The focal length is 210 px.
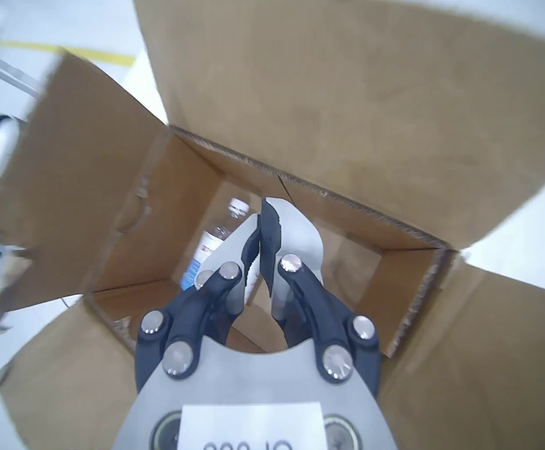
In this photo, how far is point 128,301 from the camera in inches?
10.42

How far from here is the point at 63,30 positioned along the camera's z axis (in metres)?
1.58

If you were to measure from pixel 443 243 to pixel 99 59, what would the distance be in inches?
89.67

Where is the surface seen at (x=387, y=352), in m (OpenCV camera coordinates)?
(0.084, 0.094, 0.155)

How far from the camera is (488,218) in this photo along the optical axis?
122mm

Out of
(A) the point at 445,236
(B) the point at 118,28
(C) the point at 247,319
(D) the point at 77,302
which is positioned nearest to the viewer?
(A) the point at 445,236

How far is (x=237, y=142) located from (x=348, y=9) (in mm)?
122

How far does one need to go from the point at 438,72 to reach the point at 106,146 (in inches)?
9.82

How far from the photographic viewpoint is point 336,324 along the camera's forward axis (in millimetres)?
67

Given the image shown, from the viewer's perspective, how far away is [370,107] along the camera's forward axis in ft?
0.38

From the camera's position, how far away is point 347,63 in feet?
0.34

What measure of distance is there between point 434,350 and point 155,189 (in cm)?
31.0

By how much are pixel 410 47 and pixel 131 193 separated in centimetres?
27.0

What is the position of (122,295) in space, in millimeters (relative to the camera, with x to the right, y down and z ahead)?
(-200, 96, 268)

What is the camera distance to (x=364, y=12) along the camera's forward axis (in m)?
0.09

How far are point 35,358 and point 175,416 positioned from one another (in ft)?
0.89

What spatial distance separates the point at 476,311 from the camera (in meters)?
0.13

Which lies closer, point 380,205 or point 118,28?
point 380,205

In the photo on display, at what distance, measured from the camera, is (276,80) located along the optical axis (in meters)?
0.13

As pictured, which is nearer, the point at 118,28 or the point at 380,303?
the point at 380,303

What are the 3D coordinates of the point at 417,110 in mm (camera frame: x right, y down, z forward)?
(74, -58, 104)

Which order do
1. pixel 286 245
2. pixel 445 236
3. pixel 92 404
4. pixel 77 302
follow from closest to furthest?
pixel 286 245
pixel 445 236
pixel 92 404
pixel 77 302

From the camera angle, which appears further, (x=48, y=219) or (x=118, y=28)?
(x=118, y=28)
